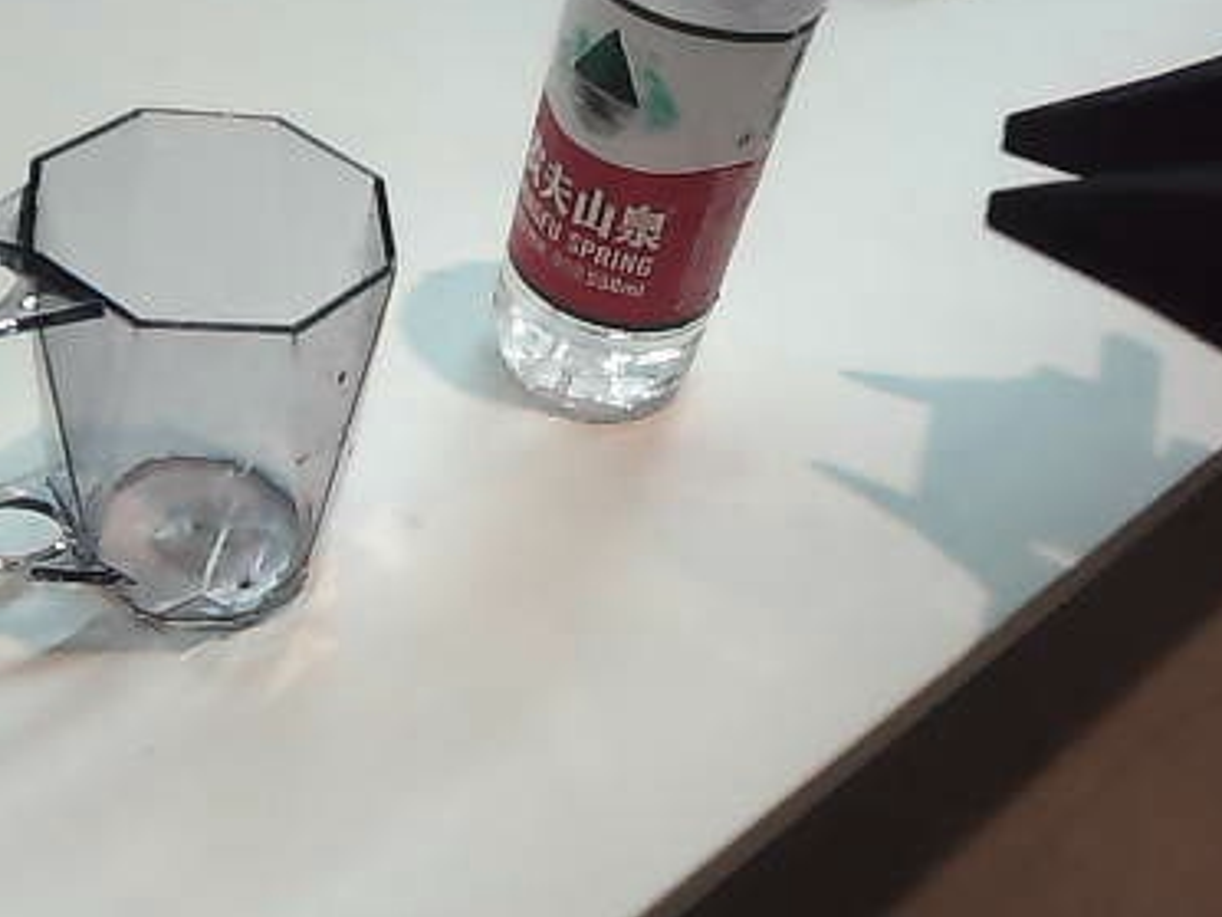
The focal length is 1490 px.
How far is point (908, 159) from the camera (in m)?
0.564
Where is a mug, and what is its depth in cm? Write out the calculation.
Pixel: (192, 258)
Edge pixels: (54, 580), (196, 112)
Size in the image = sqrt((196 - 54)^2 + (580 - 112)^2) = 489 px
Real size ≈ 11.4 cm
Depth = focal length * real size / size in the image = 1490 * 11.4 / 489 = 34.7 cm
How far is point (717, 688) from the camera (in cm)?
37.5
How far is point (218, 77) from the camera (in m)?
0.541
